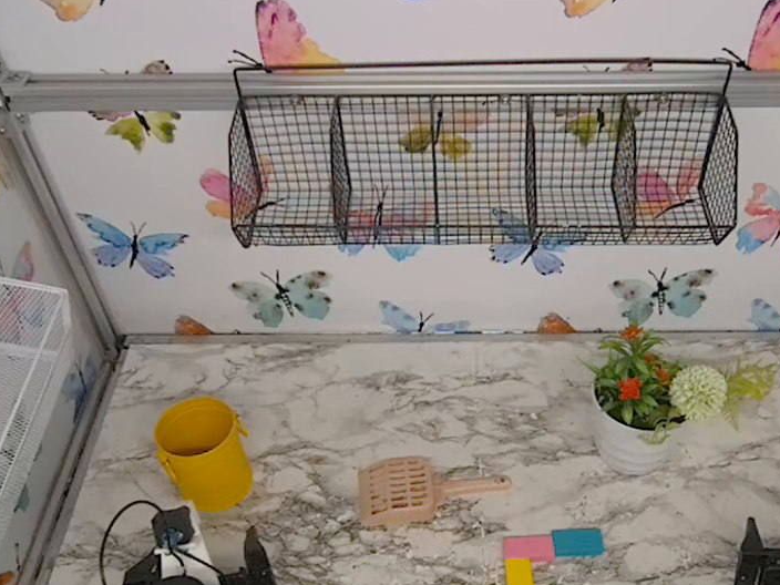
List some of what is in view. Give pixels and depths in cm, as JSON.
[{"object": "teal building block", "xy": [567, 542], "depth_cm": 101.0}, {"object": "pink building block", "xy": [535, 548], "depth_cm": 100.6}, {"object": "beige plastic slotted scoop", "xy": [394, 492], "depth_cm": 105.0}]
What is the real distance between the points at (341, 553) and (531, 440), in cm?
29.4
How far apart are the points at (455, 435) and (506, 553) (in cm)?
19.2
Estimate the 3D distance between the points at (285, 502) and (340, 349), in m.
0.278
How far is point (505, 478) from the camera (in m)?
1.074
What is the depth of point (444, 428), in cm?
113.4
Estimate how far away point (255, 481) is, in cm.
107.6
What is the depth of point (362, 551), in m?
1.010
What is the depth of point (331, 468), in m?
1.091
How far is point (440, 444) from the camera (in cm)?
111.8
